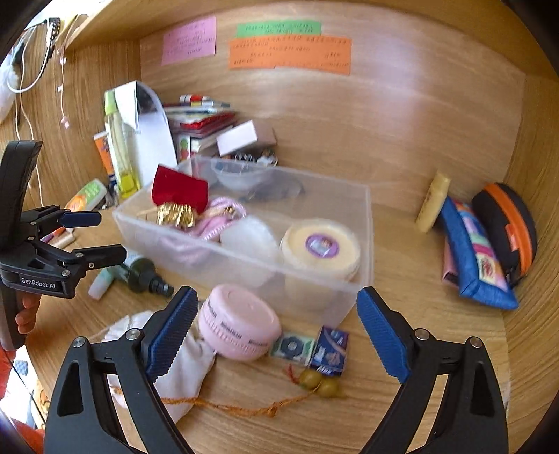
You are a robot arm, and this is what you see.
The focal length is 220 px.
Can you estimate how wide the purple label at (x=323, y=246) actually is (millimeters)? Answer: I'd put it at 29 mm.
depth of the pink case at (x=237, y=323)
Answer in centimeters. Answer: The camera is 12.7 cm from the pink case at (x=237, y=323).
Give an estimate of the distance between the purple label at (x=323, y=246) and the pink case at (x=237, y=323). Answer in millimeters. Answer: It's about 92 mm.
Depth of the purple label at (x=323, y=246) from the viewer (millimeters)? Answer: Around 176 mm.
